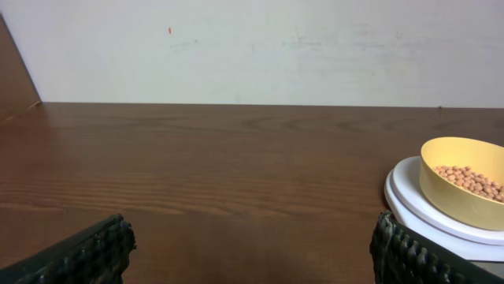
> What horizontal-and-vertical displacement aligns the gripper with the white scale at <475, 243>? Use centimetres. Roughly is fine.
right: 22, then down: 13
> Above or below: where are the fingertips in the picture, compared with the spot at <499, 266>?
Above
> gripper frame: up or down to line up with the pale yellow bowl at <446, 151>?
down
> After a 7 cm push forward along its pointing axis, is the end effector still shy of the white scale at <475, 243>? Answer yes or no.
Yes
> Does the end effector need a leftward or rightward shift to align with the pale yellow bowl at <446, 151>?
right
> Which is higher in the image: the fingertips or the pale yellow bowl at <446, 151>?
The pale yellow bowl at <446, 151>
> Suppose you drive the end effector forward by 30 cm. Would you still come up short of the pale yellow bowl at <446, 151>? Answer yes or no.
No
